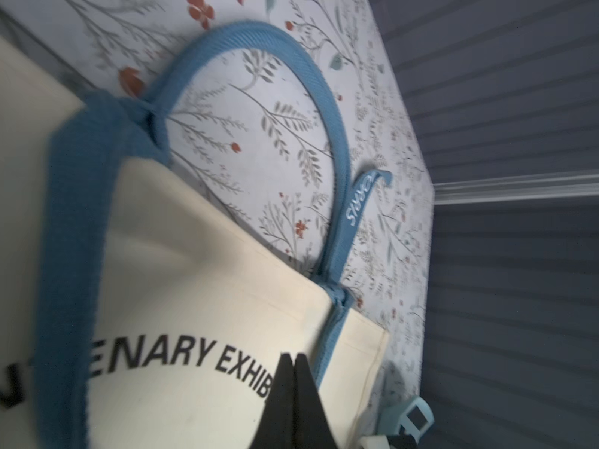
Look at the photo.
1. Report the point-to-point distance between the point at 368,170 and the point at 331,191. [mm] A rough figure will do.
91
2. Report the point-to-point distance between the point at 409,295 and the point at 430,15. [mm] A rough figure will do.
396
3. Report the point-to-point distance between the point at 110,260 and the point at 580,402. [mm] A rough figure will do.
689
4. Tell me: the point at 368,170 or the point at 110,260, which is nearer the camera?
point at 110,260
5. Along the viewing direction, how far away is the point at 409,295? [mm] A rough figure will do.
442
6. Let me know the depth of the point at 580,402. [mm] A rough figure will do.
434
7. Pick the farther one: the point at 331,191 or the point at 84,91.
point at 331,191
